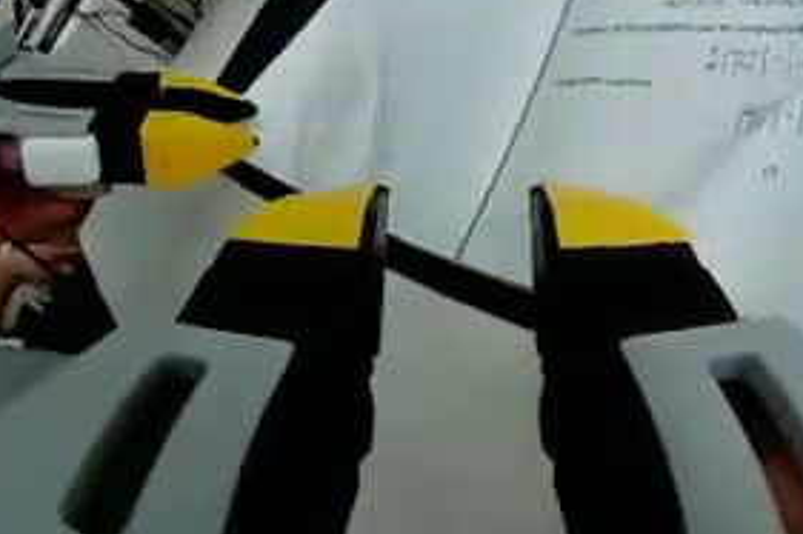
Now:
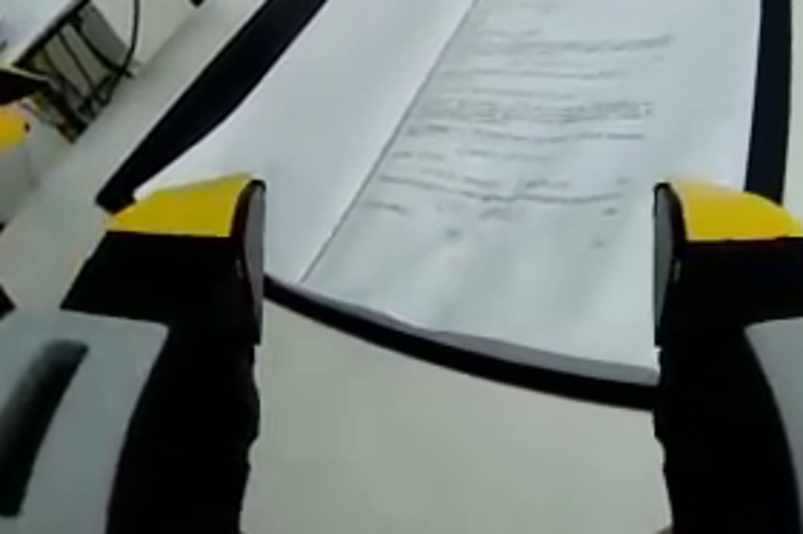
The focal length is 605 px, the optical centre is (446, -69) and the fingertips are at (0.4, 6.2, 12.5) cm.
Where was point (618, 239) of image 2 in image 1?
out of view
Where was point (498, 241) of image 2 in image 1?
out of view
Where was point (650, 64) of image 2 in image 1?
out of view
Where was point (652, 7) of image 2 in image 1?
out of view
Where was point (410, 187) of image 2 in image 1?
[644, 36]
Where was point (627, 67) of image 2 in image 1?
out of view
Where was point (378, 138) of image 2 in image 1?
out of view
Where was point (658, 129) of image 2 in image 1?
out of view
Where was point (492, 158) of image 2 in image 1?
out of view
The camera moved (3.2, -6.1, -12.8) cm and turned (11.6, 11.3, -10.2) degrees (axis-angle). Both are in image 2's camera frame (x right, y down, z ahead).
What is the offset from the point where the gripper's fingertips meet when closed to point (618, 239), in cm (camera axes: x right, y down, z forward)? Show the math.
Same point in image 1: out of view, so can't triangulate
Depth by eye ≈ 19.8 cm
Right of the camera ≈ 6.4 cm
Down from the camera ≈ 11.5 cm
From the fingertips = (right, down, depth) - fingertips = (6.4, 11.5, 19.8) - (0.4, 6.2, 12.5) = (6.0, 5.3, 7.3) cm
Would the fingertips close on that exact spot? no
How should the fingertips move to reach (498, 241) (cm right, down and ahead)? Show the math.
Same point in image 1: out of view, so can't triangulate
Depth by eye ≈ 22.4 cm
Right of the camera ≈ 2.1 cm
Down from the camera ≈ 12.7 cm
From the fingertips = (right, down, depth) - fingertips = (2.1, 12.7, 22.4) - (0.4, 6.2, 12.5) = (1.7, 6.5, 9.9) cm
Would the fingertips close on that exact spot? no
